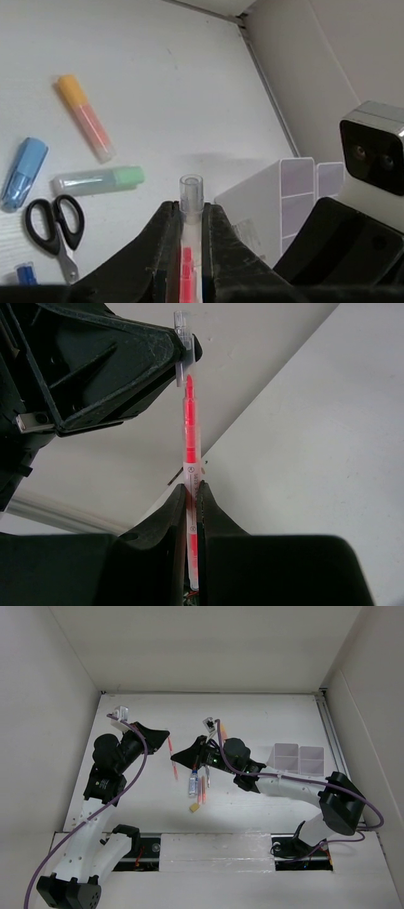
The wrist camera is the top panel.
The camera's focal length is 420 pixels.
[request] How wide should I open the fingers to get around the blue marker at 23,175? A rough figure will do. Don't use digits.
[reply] Twenty-eight millimetres
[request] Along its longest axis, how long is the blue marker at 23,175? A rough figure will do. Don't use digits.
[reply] Eighty-six millimetres
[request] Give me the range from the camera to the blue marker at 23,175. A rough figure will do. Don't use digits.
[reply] Four hundred thirty-seven millimetres
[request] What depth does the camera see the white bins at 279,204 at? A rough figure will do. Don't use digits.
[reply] Five hundred sixty-five millimetres
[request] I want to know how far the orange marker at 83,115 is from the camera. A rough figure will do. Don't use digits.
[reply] Five hundred twenty-two millimetres
